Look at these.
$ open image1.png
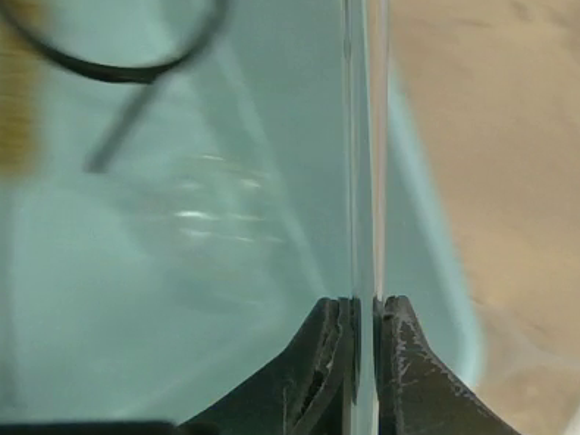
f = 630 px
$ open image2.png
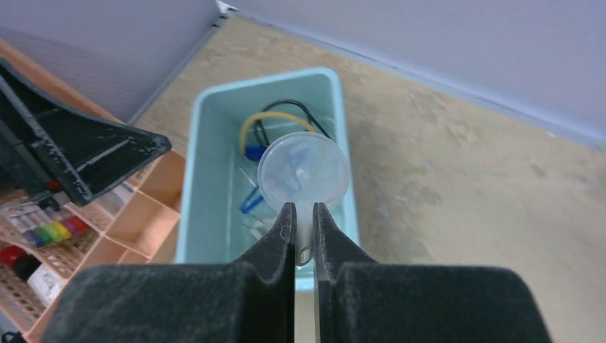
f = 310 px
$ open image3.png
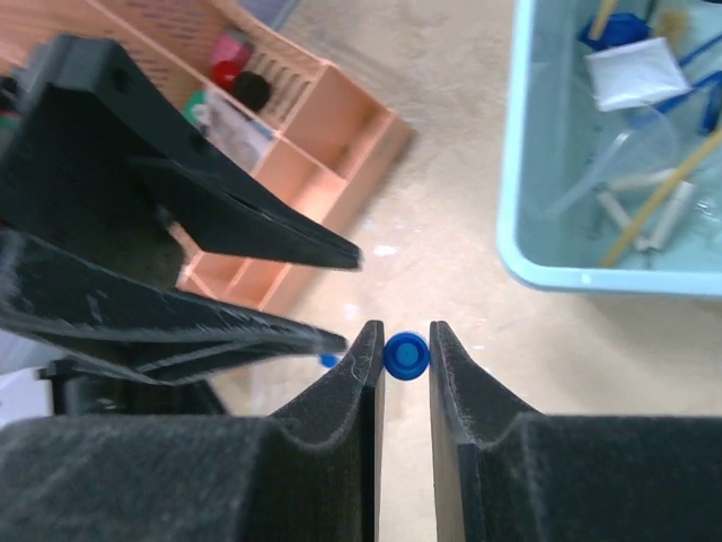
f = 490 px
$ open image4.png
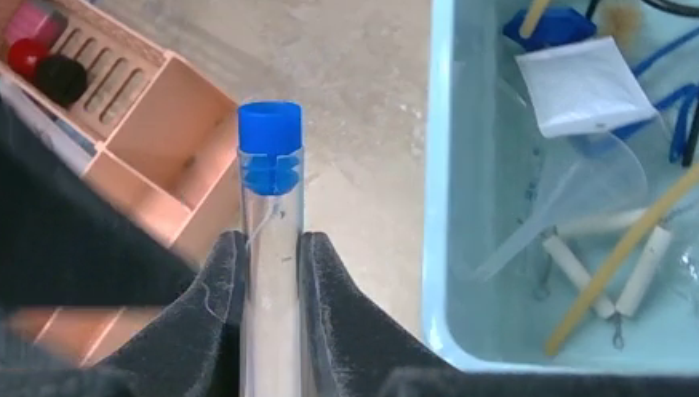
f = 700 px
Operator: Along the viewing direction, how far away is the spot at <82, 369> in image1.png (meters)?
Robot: By my estimate, the spot at <82, 369> in image1.png is 0.339 m from the camera.
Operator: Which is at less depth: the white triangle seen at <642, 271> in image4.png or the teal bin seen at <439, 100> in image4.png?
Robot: Weighing the white triangle seen at <642, 271> in image4.png against the teal bin seen at <439, 100> in image4.png for camera distance, the nearer is the teal bin.
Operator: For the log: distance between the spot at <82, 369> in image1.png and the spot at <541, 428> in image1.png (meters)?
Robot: The segment joining the spot at <82, 369> in image1.png and the spot at <541, 428> in image1.png has a length of 0.368 m.
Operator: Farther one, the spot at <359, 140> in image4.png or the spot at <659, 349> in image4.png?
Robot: Out of the spot at <359, 140> in image4.png and the spot at <659, 349> in image4.png, the one further from the camera is the spot at <359, 140> in image4.png.
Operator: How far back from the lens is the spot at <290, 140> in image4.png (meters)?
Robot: The distance between the lens and the spot at <290, 140> in image4.png is 0.133 m.
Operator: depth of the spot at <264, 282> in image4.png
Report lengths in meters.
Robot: From the lens, the spot at <264, 282> in image4.png is about 0.133 m away.
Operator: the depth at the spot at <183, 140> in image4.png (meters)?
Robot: The spot at <183, 140> in image4.png sits 0.526 m from the camera.
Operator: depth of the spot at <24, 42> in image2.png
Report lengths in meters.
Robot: The z-distance from the camera to the spot at <24, 42> in image2.png is 0.504 m.
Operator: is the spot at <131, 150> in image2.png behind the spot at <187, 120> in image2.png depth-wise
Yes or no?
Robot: no
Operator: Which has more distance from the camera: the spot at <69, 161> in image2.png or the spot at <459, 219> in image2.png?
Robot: Of the spot at <459, 219> in image2.png and the spot at <69, 161> in image2.png, the more remote from the camera is the spot at <459, 219> in image2.png.
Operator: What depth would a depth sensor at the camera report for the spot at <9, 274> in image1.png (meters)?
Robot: Seen from the camera, the spot at <9, 274> in image1.png lies at a depth of 0.322 m.
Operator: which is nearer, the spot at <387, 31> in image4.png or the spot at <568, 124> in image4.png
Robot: The spot at <387, 31> in image4.png and the spot at <568, 124> in image4.png differ in depth, and the closer of them is the spot at <568, 124> in image4.png.
